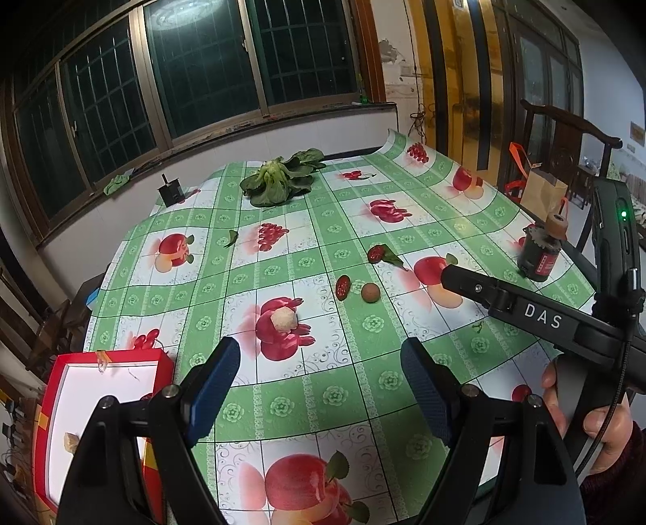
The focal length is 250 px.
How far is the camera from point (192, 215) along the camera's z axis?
455 millimetres

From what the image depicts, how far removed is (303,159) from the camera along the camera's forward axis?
603 mm

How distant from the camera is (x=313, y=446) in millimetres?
168

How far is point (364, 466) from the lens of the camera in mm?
149

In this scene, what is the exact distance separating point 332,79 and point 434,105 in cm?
66.1

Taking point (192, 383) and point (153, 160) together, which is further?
point (153, 160)

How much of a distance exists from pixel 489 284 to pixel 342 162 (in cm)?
63.7

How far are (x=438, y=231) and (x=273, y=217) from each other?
299 millimetres

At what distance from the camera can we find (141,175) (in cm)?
106.4

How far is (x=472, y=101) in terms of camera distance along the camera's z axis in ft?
3.113

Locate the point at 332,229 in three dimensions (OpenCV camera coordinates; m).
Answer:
(0.019, -0.070, 0.398)

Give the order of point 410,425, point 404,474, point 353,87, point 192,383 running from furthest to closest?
point 353,87 > point 410,425 > point 404,474 > point 192,383

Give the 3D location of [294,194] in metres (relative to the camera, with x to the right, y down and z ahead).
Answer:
(-0.058, -0.178, 0.540)

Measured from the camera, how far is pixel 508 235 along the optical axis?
0.320m

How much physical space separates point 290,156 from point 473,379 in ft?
4.479

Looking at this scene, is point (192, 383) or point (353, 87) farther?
point (353, 87)

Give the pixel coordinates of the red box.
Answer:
(60, 365)

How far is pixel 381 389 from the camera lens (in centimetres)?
19.9
